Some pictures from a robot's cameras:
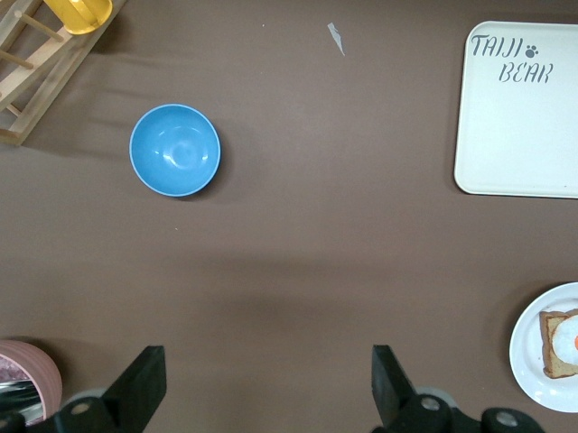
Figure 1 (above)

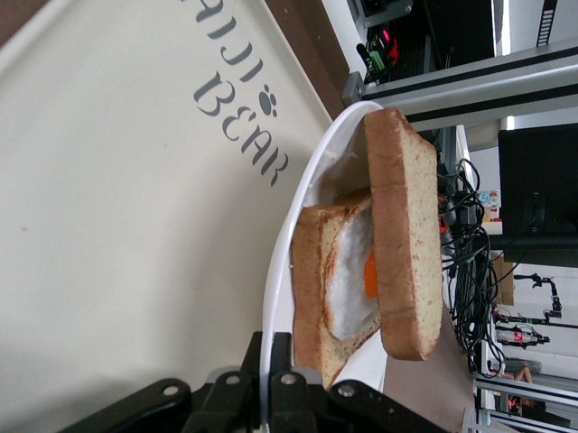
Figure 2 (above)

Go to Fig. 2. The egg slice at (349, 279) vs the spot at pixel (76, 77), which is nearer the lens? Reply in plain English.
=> Looks like the spot at pixel (76, 77).
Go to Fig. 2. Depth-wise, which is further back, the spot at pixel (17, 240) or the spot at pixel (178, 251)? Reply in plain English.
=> That would be the spot at pixel (178, 251).
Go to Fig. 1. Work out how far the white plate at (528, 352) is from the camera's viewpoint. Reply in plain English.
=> The depth is 58.3 cm.
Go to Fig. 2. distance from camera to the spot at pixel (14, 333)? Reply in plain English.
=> Close to 10.7 cm.
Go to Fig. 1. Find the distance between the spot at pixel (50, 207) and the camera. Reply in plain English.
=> Around 57.4 cm.
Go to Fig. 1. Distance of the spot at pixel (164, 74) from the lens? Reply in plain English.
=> The depth is 55.1 cm.
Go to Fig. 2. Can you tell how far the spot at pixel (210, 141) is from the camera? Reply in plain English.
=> It's about 18.0 cm away.
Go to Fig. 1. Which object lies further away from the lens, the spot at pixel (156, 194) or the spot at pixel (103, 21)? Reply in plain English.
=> The more distant is the spot at pixel (156, 194).
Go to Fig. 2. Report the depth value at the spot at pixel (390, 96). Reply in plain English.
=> Depth: 33.3 cm.
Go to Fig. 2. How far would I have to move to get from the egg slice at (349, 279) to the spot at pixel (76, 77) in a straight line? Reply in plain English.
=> Roughly 14.7 cm.
